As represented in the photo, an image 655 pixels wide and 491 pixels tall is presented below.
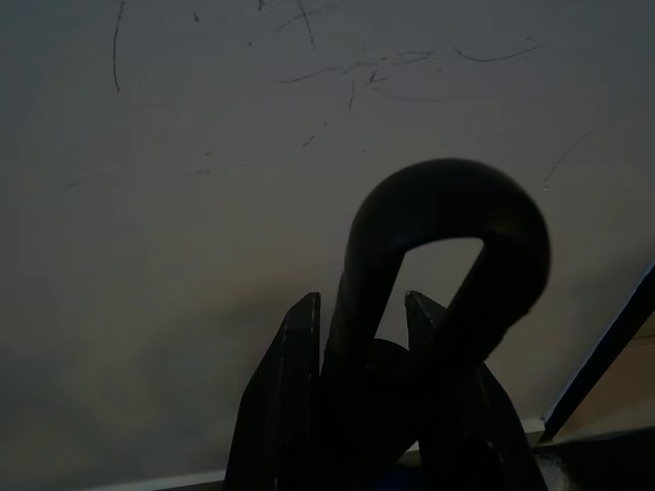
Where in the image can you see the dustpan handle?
(446, 256)

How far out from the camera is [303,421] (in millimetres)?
66

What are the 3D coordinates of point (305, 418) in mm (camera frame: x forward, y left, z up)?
(66, 4, -28)

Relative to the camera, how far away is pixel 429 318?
83 millimetres

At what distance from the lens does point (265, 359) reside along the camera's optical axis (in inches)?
3.05

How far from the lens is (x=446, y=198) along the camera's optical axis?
0.184 ft

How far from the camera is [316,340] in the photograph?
80 millimetres

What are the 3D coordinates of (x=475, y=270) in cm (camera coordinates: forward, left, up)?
(6.2, -2.1, -0.4)

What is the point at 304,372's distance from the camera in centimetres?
7.2

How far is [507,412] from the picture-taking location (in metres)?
0.070

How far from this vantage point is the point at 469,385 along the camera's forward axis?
7.3 centimetres
